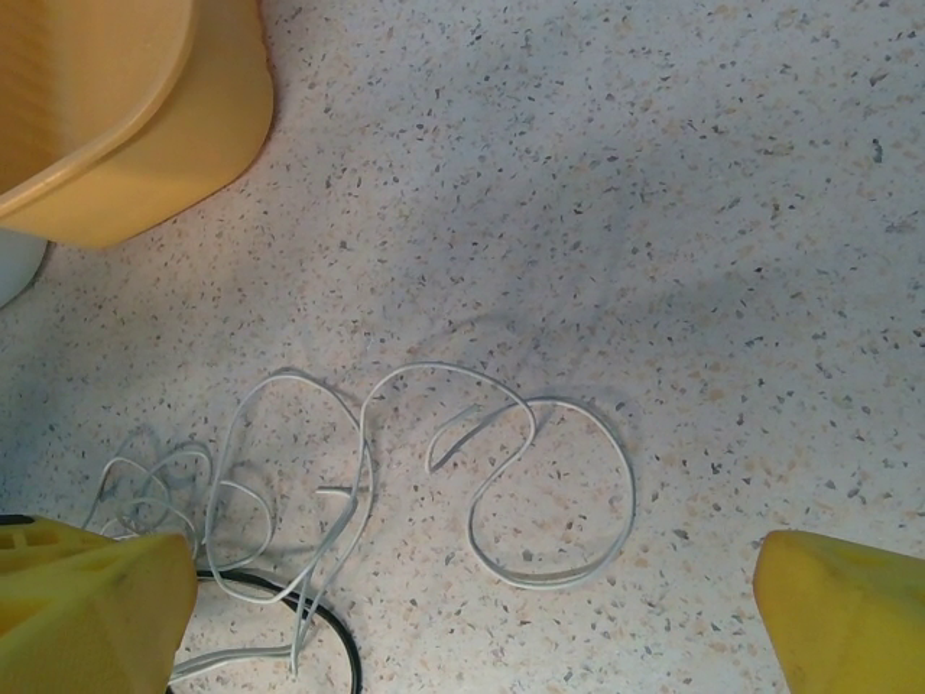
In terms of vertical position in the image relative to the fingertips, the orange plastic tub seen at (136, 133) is further up.
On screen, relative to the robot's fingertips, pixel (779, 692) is lower.
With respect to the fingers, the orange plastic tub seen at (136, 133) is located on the left.
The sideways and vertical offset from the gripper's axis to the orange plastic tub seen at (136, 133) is 12.4 cm to the left and 5.3 cm up.
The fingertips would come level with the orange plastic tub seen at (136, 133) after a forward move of 15.4 cm.
